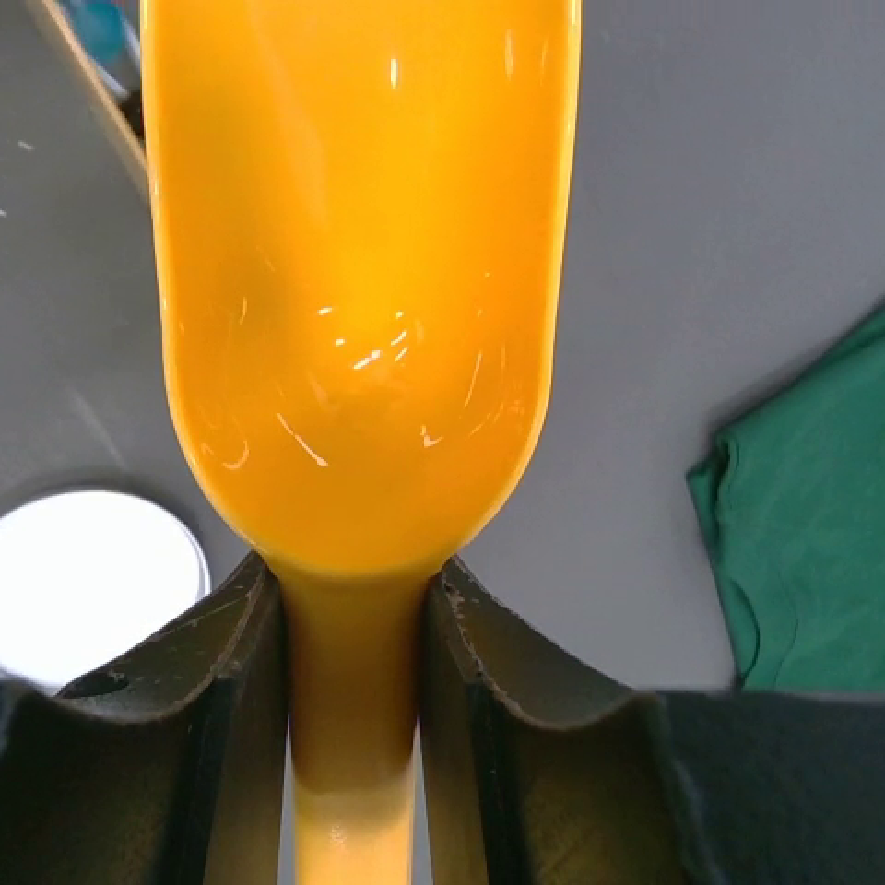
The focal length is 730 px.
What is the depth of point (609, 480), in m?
0.354
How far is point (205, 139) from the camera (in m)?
0.102
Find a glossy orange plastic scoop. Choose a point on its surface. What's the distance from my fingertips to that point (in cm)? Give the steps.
Where the fingertips would meet: at (357, 547), depth ≈ 14.9 cm
Glossy orange plastic scoop: at (358, 277), depth ≈ 11.0 cm
Ahead = object depth - fingertip depth = 11.0 - 14.9 = -3.9 cm
Right of the fingertips ≈ 0.1 cm
Down from the fingertips ≈ -4.6 cm
Total distance = √(ahead² + right² + down²) = √((-3.9)² + 0.1² + (-4.6)²) = 6.0 cm
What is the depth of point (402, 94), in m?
0.104
